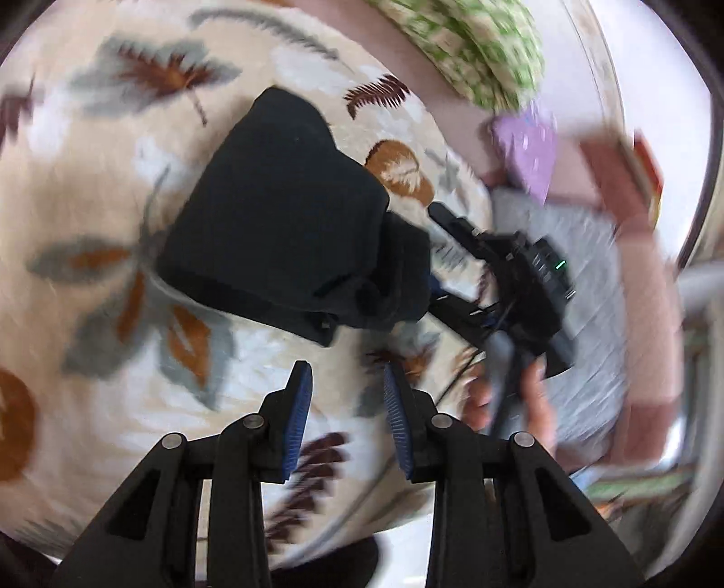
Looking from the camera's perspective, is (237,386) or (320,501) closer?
(237,386)

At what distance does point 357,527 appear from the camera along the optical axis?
0.719 ft

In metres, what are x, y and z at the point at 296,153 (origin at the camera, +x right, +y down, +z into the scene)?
(-0.030, -0.083, 0.144)

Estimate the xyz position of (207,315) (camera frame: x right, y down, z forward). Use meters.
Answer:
(-0.091, 0.012, 0.166)

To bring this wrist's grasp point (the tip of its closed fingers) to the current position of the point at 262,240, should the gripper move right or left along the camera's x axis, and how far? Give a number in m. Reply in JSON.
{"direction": "left", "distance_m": 0.043}

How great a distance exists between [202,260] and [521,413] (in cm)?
23.7

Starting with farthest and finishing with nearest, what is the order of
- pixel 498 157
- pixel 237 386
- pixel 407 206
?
pixel 498 157 > pixel 407 206 > pixel 237 386

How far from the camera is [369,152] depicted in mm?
309

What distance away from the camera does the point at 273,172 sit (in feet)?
0.447

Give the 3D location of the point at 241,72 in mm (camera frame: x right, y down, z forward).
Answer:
(-103, -218, 191)

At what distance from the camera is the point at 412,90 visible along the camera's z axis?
0.409 meters

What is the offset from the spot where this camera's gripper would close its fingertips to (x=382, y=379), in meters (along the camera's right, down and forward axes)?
(0.036, 0.050, 0.145)

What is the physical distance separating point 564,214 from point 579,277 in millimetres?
173

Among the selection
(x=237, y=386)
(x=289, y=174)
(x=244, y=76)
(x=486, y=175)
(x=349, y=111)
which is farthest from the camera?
(x=486, y=175)

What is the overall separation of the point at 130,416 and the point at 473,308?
283mm

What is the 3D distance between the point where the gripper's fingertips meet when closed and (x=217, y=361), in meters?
0.092

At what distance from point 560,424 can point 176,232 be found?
64.6cm

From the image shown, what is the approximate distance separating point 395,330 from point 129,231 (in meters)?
0.264

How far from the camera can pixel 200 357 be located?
157mm

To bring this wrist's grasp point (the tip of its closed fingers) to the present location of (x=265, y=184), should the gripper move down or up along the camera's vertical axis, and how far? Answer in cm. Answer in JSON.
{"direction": "up", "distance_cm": 9.4}

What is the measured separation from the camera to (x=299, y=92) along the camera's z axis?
0.788ft

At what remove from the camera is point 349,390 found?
242mm

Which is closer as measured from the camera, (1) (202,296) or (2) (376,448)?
(1) (202,296)

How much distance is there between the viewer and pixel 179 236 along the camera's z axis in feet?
0.369

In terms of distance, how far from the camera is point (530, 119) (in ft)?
1.484

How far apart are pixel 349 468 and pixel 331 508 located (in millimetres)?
44

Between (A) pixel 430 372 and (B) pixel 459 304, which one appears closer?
(B) pixel 459 304
